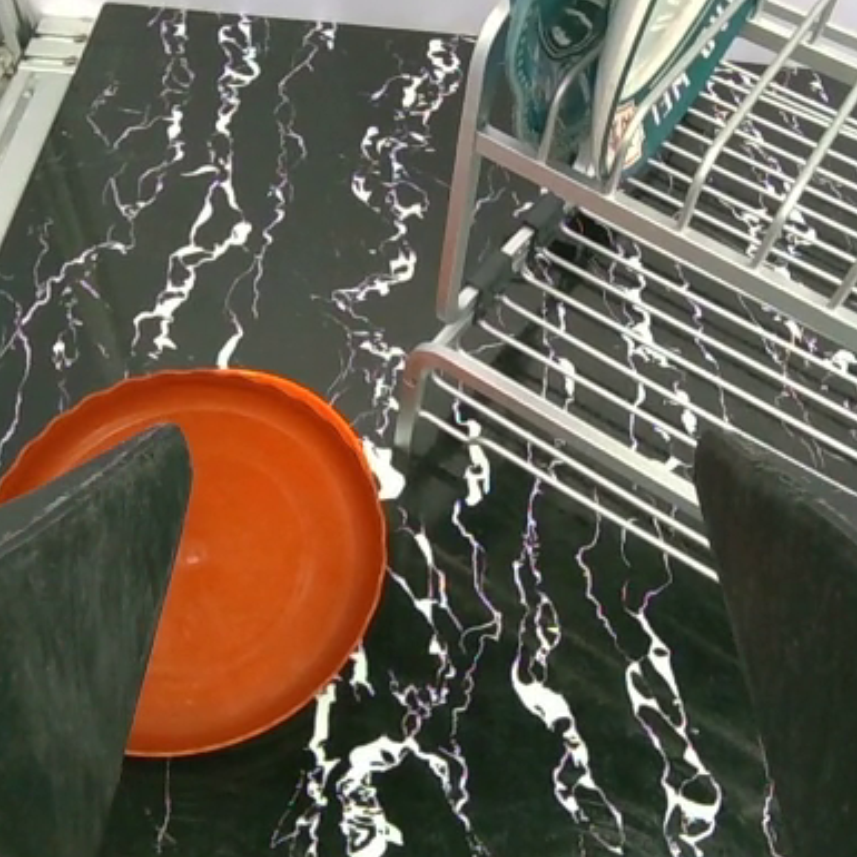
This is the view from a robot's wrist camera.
Q: Please report the left/right offset of the red-orange plate at column 225, row 557 from the gripper.
A: left: 10.9 centimetres
Q: Would moving the gripper 6.5 centimetres in its pointing direction leave it still before the red-orange plate at column 225, row 557? Answer yes or no.
A: yes
